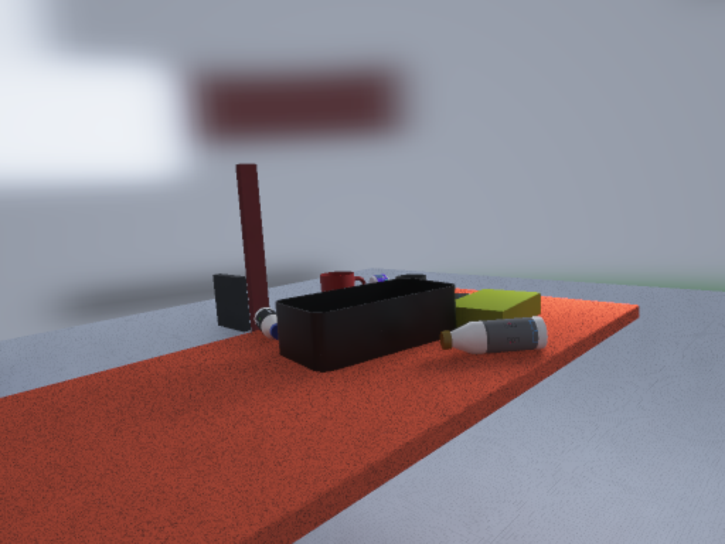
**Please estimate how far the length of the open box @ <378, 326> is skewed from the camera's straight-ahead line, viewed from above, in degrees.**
55

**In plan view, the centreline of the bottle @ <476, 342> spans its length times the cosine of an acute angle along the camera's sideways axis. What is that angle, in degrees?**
4

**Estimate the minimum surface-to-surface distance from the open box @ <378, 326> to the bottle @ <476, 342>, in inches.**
2.3

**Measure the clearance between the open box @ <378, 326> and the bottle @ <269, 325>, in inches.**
1.5

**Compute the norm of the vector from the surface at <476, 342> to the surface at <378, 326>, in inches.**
6.2

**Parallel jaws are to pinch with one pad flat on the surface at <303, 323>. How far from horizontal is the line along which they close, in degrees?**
0

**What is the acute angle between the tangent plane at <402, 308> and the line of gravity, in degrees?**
0

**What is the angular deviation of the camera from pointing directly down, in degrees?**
82

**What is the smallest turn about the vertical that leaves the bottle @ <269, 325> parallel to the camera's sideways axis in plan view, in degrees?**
68

